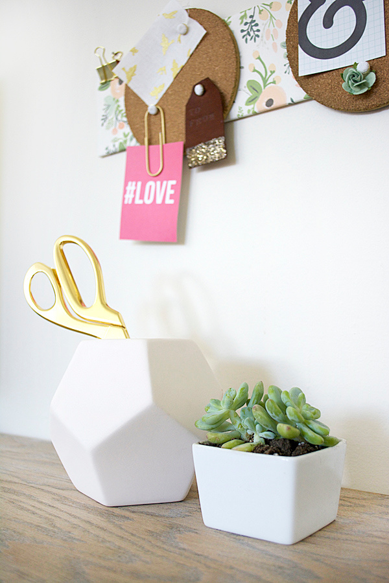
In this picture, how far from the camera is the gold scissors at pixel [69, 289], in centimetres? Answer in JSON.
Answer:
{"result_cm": 61.5}
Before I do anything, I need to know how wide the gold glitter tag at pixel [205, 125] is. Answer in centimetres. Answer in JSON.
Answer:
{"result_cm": 3.5}
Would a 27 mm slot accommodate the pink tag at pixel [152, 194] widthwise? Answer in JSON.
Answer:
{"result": false}
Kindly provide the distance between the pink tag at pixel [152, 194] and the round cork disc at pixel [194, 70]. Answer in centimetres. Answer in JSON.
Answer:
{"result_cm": 12.0}
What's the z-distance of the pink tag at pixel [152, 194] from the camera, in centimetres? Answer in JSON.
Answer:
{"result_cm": 68.1}
